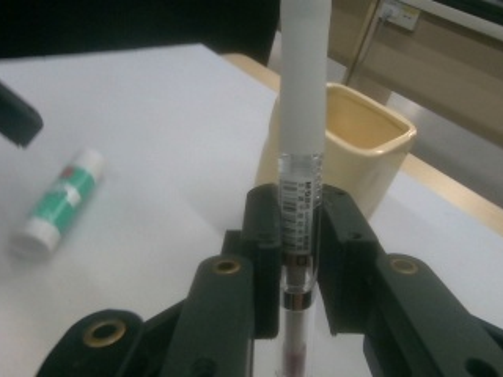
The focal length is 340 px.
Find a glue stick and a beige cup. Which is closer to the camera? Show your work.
Glue stick: at (35, 239), depth ≈ 21.5 cm
Beige cup: at (370, 134), depth ≈ 26.9 cm
Depths: 21.5 < 26.9
Closer: glue stick
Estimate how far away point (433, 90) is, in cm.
150.4
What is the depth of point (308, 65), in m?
0.074
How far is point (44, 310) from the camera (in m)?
0.201
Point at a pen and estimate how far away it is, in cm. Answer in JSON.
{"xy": [301, 55], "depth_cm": 7.4}
